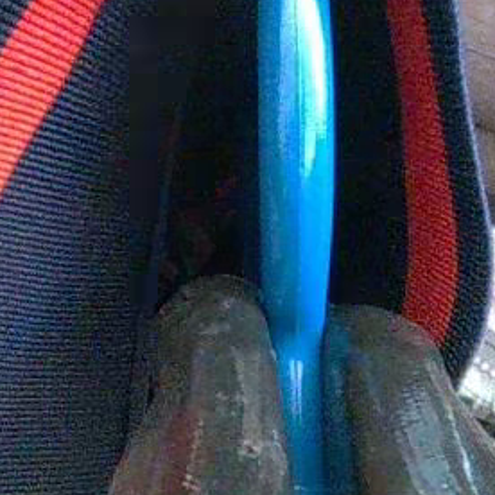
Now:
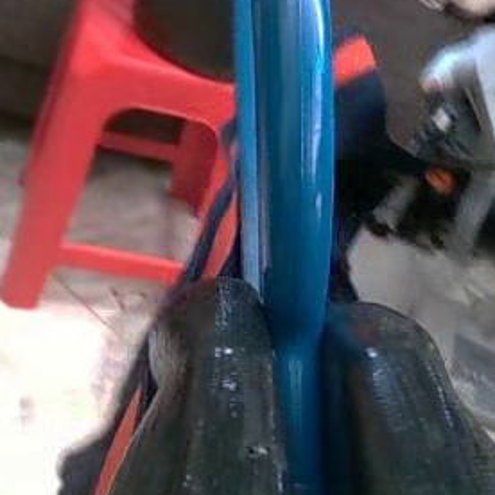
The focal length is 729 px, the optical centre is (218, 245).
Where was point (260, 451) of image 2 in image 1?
on the gripper
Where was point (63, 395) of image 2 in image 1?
hidden
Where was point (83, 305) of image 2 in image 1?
hidden
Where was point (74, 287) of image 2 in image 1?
hidden
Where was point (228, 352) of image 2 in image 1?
on the gripper
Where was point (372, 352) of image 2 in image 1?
on the gripper
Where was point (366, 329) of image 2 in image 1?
on the gripper
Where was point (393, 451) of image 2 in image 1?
on the gripper
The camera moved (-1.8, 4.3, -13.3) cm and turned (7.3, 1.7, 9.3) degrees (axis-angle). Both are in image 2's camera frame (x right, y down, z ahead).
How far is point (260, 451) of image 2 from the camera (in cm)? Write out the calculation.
In image 1: it moves with the camera, so can't triangulate
Depth ≈ 6.2 cm
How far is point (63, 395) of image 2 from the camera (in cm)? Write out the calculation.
In image 1: hidden, so can't triangulate
Depth ≈ 101.5 cm
